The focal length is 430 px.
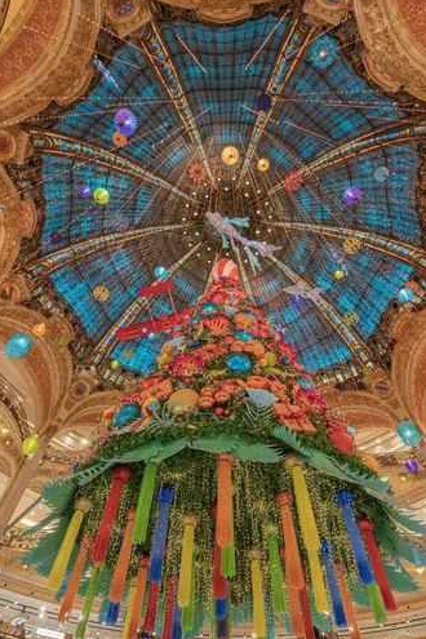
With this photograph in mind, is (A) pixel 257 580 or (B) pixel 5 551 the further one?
(B) pixel 5 551

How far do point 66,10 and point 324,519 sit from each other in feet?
40.7

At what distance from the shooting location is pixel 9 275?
593 inches

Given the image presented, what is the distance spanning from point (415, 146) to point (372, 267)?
4.84m

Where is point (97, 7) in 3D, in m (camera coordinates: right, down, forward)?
(-2.88, -7.77, 11.02)

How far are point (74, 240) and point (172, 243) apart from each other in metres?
4.01

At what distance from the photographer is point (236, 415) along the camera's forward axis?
479cm

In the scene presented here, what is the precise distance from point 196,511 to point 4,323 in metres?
13.0

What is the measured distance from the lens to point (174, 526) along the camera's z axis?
579 centimetres

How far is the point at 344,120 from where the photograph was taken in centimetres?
1470

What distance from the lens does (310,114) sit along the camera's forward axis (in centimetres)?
1494

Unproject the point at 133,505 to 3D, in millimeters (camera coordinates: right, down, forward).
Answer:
(-1025, 2406, 5421)

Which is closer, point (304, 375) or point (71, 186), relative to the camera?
point (304, 375)

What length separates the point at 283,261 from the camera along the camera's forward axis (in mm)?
18630

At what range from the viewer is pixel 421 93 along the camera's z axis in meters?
11.7

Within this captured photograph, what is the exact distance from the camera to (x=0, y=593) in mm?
16073

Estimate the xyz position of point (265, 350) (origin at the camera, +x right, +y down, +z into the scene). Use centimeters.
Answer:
(77, 46, 624)

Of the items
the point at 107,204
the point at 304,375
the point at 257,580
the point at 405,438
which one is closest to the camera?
the point at 257,580

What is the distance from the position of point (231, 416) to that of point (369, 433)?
17.5m

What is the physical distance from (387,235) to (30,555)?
50.8 feet

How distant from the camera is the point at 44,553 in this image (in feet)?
17.8

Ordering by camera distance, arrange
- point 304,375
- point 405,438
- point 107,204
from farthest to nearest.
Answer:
point 107,204, point 405,438, point 304,375

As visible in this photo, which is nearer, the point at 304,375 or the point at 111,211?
the point at 304,375
